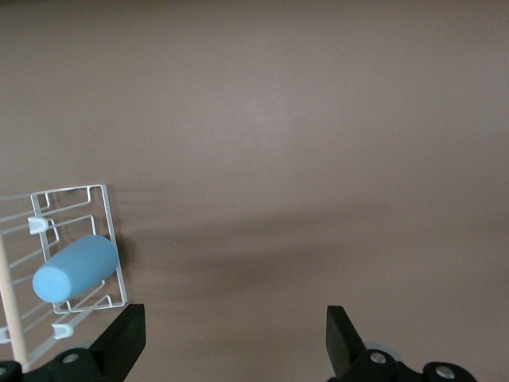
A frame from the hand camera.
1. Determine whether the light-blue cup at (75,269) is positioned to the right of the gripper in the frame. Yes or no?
no
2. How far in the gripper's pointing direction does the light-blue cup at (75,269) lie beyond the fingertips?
27.3 cm
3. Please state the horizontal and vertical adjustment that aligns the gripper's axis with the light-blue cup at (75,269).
left 25.2 cm / down 7.0 cm
